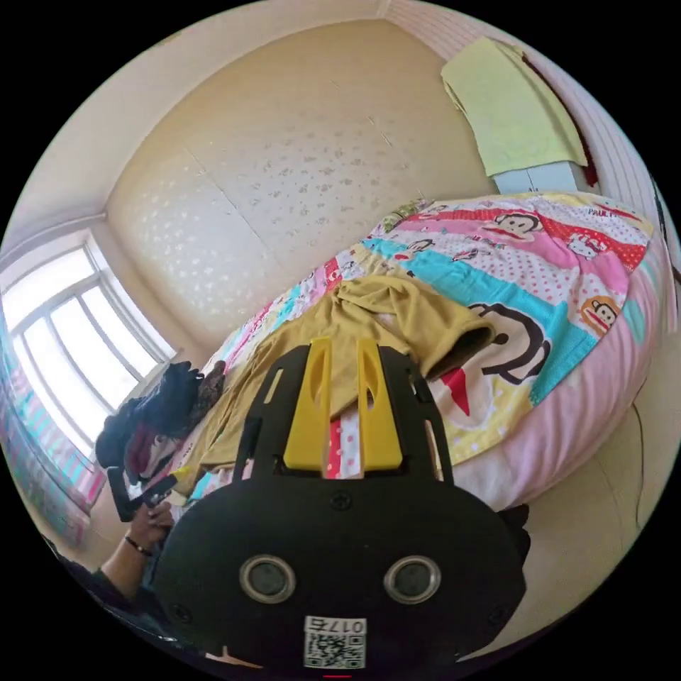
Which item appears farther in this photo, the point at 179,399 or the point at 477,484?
the point at 179,399

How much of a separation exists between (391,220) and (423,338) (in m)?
1.334

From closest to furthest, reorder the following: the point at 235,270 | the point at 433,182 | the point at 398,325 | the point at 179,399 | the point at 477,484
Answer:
the point at 477,484 → the point at 398,325 → the point at 179,399 → the point at 433,182 → the point at 235,270

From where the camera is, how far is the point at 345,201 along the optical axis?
141.8 cm

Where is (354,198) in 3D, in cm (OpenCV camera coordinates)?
(11.2, -126.0, 140.5)

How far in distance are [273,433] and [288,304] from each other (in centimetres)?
130.8

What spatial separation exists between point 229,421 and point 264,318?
1.056 meters

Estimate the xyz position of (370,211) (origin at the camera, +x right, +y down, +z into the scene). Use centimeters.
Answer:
(25.4, -116.6, 146.9)

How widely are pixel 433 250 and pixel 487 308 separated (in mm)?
410

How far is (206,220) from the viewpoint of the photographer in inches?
54.72

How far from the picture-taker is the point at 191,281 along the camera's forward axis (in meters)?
1.702

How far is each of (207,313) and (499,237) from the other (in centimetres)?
246.3

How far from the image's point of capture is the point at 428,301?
334mm

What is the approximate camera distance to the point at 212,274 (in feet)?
5.553

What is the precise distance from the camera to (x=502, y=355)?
200mm

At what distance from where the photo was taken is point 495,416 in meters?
0.161

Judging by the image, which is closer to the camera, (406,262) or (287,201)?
(406,262)

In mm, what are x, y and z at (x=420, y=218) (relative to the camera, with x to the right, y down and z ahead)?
(511, -829, 1068)

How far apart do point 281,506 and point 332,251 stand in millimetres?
1854

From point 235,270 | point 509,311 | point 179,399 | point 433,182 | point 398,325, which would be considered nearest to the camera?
point 509,311

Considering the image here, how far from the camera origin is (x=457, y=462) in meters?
0.159

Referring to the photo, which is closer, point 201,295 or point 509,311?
point 509,311

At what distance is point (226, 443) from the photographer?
1.341ft
